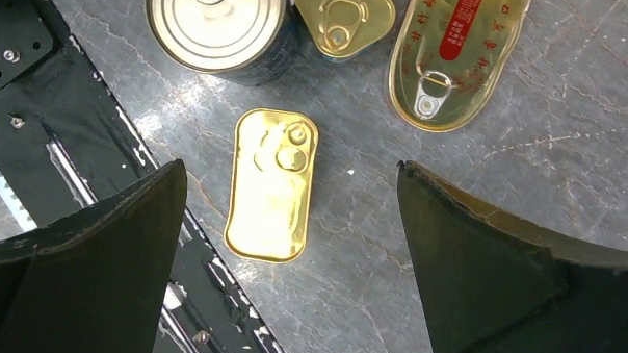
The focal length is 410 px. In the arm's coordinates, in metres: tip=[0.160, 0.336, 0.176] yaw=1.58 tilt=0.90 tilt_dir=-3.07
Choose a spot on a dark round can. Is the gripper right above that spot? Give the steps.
Dark round can: at (219, 11)
Going straight down, the gripper lands at: (305, 156)
Gap right in the image: about -0.042 m
Gap up in the image: about 0.078 m
Image right, in the arm's axes = (cos(yaw), sin(yaw)) = (cos(1.58), sin(1.58)) = (-0.009, 1.000)
Image up, in the arm's axes = (-sin(yaw), cos(yaw)) = (-1.000, -0.009)
Move = gap right * image right + gap up * image up = -0.042 * (-0.009, 1.000) + 0.078 * (-1.000, -0.009) = (-0.078, -0.043) m
Goal = tip + move = (0.160, 0.336) + (-0.078, -0.043) = (0.082, 0.293) m
Distance to move = sqrt((-0.078)^2 + (-0.043)^2) = 0.089 m
Lined up (within 0.02 m)? 0.089 >= 0.02, so no
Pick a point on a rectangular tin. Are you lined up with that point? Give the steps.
Rectangular tin: at (276, 142)
Going straight down, the gripper lands at: (305, 156)
Gap right in the image: about -0.019 m
Gap up in the image: about 0.009 m
Image right, in the arm's axes = (cos(yaw), sin(yaw)) = (cos(1.58), sin(1.58)) = (-0.009, 1.000)
Image up, in the arm's axes = (-sin(yaw), cos(yaw)) = (-1.000, -0.009)
Move = gap right * image right + gap up * image up = -0.019 * (-0.009, 1.000) + 0.009 * (-1.000, -0.009) = (-0.009, -0.019) m
Goal = tip + move = (0.160, 0.336) + (-0.009, -0.019) = (0.151, 0.317) m
Distance to move = sqrt((-0.009)^2 + (-0.019)^2) = 0.021 m
Lined up (within 0.02 m)? 0.021 >= 0.02, so no
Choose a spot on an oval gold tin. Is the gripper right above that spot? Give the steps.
Oval gold tin: at (458, 38)
Going straight down, the gripper lands at: (305, 156)
Gap right in the image: about 0.100 m
Gap up in the image: about 0.077 m
Image right, in the arm's axes = (cos(yaw), sin(yaw)) = (cos(1.58), sin(1.58)) = (-0.009, 1.000)
Image up, in the arm's axes = (-sin(yaw), cos(yaw)) = (-1.000, -0.009)
Move = gap right * image right + gap up * image up = 0.100 * (-0.009, 1.000) + 0.077 * (-1.000, -0.009) = (-0.078, 0.099) m
Goal = tip + move = (0.160, 0.336) + (-0.078, 0.099) = (0.082, 0.435) m
Distance to move = sqrt((-0.078)^2 + 0.099^2) = 0.126 m
Lined up (within 0.02 m)? 0.126 >= 0.02, so no
